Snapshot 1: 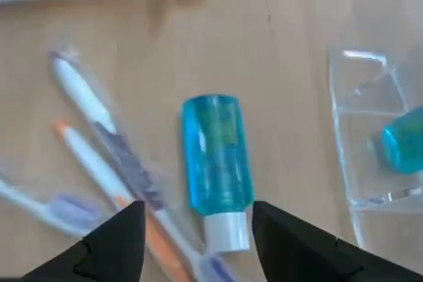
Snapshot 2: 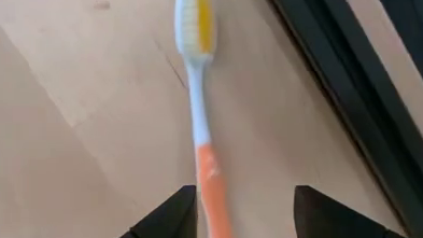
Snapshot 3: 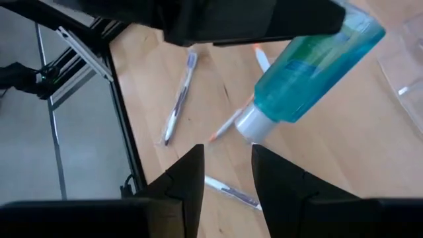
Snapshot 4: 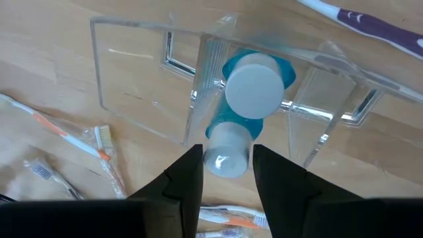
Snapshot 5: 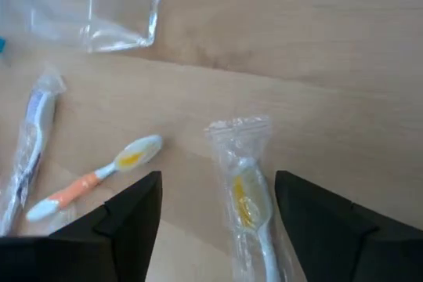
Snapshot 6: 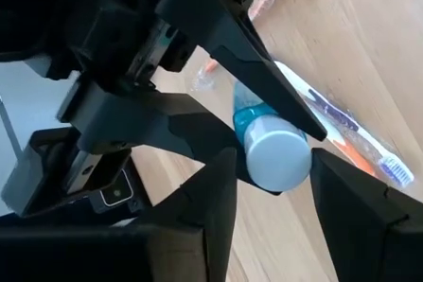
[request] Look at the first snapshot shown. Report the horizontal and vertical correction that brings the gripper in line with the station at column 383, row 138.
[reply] The move is 5.1in right and 0.1in up.
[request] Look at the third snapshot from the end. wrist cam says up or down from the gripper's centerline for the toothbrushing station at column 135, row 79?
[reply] The gripper should go up.
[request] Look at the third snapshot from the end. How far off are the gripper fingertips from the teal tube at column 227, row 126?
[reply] The gap is 0.6in.
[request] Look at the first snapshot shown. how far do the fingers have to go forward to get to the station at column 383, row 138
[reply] Around 3.8in to go.
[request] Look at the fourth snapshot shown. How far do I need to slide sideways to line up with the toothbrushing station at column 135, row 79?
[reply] 3.3in left, more or less.
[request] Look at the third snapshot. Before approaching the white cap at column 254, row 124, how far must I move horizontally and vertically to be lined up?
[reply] Roughly 0.6in right and 0.3in up.
